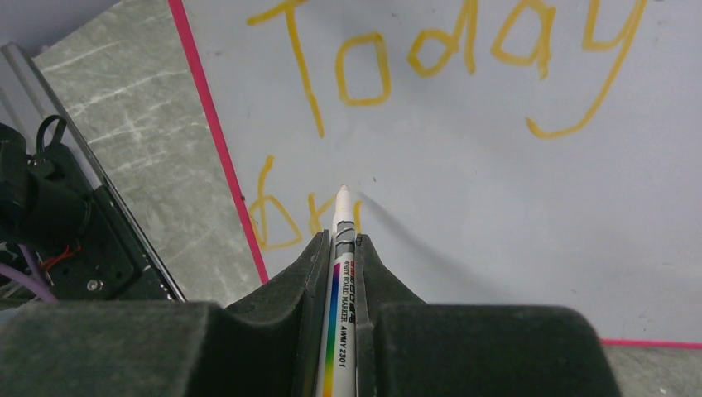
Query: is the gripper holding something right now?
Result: Yes, it is.
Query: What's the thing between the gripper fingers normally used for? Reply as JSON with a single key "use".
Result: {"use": "writing or drawing"}
Query: How far does the white marker pen seen at <339, 272> lie from the point of view of this shot? Tell me briefly.
Result: 12.4 cm.
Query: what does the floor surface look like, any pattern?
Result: mottled grey, stone-like
